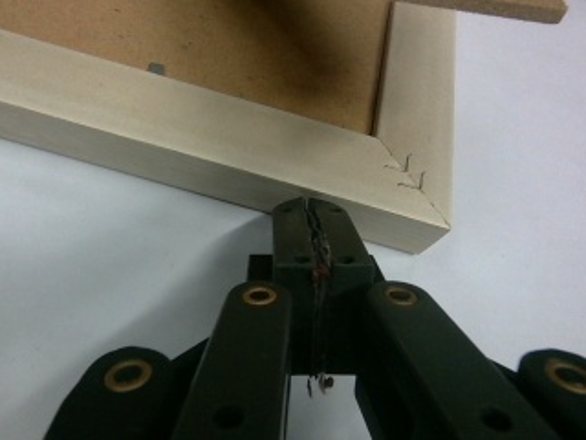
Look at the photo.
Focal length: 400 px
**which one closer to camera, the surface at (310, 398) or the surface at (222, 116)?**
surface at (310, 398)

**distance from camera to the surface at (169, 325)? (Unit: centimeters)**
10.0

**What's the camera's distance to the surface at (381, 252)? (Unit: centimeters)**
11.4

